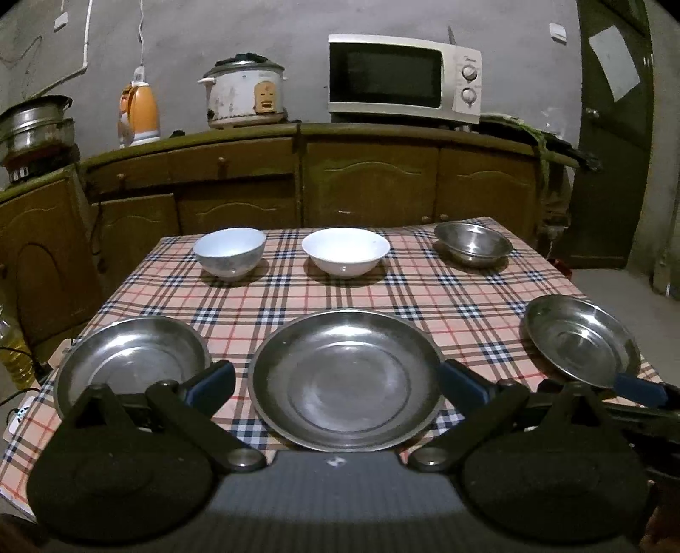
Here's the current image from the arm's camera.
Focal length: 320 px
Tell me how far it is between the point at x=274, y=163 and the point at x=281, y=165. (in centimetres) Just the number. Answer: 1.9
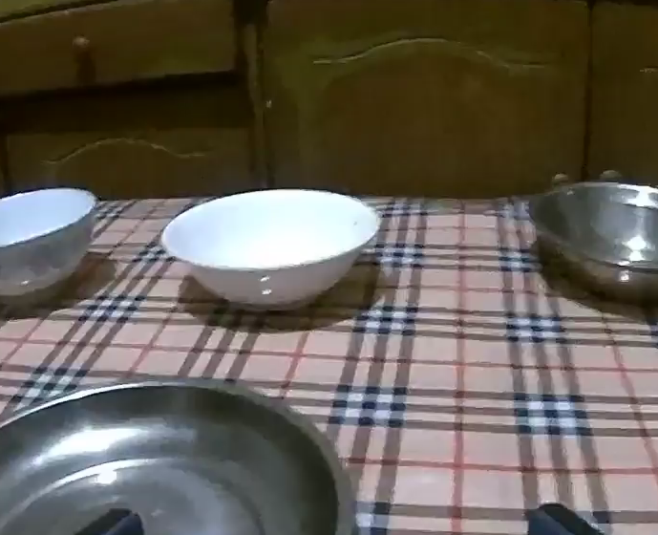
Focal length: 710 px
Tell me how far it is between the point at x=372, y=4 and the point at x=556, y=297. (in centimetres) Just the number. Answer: 43.5
